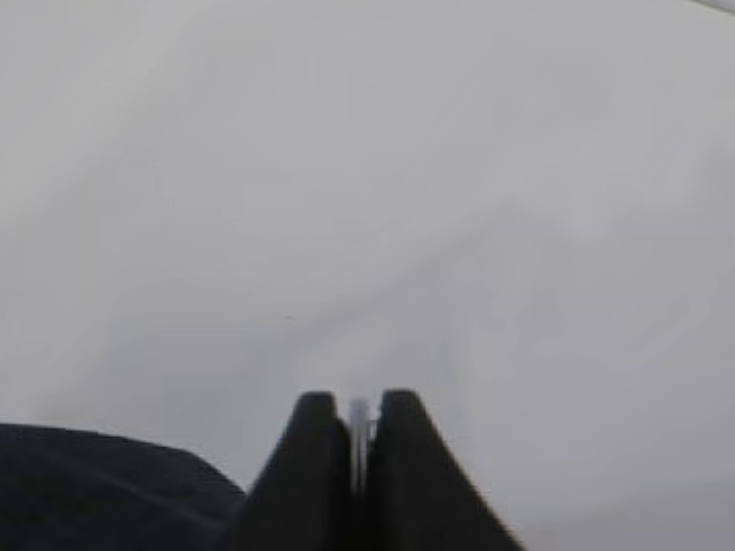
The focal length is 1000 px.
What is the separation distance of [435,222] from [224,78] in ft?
0.381

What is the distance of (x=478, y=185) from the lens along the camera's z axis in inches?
13.64

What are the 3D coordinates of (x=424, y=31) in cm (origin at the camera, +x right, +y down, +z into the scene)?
(2.2, -9.5, 38.8)

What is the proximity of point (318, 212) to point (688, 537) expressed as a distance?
162 mm

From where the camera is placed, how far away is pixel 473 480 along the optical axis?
0.296m

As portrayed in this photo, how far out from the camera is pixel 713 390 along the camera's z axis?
292mm

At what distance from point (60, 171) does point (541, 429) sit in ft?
0.710

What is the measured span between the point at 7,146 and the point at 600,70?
0.778 ft

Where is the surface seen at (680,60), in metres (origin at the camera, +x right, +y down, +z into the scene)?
(0.110, -0.075, 0.352)

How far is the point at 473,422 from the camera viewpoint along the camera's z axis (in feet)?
0.997

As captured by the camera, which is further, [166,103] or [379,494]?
[166,103]

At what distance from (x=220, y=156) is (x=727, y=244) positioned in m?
0.185

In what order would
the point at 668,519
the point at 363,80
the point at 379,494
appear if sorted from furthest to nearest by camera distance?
the point at 363,80
the point at 668,519
the point at 379,494

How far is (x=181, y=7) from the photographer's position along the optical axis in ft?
1.402

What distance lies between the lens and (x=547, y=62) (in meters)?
0.366

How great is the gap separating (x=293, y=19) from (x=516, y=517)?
0.223 metres

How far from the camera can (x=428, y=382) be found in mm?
314

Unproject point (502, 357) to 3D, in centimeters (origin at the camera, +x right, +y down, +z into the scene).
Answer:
(4.2, 2.5, 31.2)

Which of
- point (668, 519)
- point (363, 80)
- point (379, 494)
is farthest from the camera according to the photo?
point (363, 80)

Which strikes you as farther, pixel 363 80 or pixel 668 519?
pixel 363 80

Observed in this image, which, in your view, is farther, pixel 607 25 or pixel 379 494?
pixel 607 25

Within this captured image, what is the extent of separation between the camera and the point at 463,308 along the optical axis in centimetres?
32.4

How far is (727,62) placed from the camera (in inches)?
13.67
